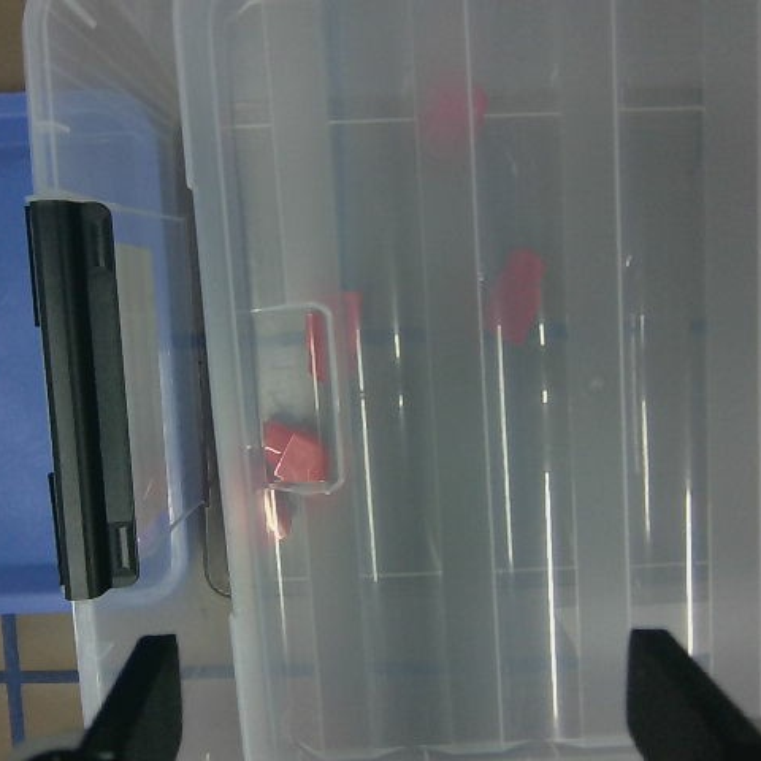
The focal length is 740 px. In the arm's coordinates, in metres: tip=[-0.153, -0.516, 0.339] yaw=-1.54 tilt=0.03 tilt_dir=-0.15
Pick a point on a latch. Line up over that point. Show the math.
Latch: pixel (76, 397)
Spot straight below the gripper: (362, 428)
Error right in the picture ≈ -0.127 m
Error up in the picture ≈ 0.041 m
Picture right, in the arm's axes = (cos(yaw), sin(yaw)) = (cos(-1.54), sin(-1.54)) = (0.031, -1.000)
Picture up, in the arm's axes = (-sin(yaw), cos(yaw)) = (1.000, 0.031)
Move = error right · picture right + error up · picture up = -0.127 · (0.031, -1.000) + 0.041 · (1.000, 0.031) = (0.037, 0.128) m
New position = tip + move = (-0.153, -0.516) + (0.037, 0.128) = (-0.116, -0.388) m
Distance to move = √(0.037² + 0.128²) = 0.133 m
Lined up before the move (within 0.02 m)? 0.133 ≥ 0.02, so no
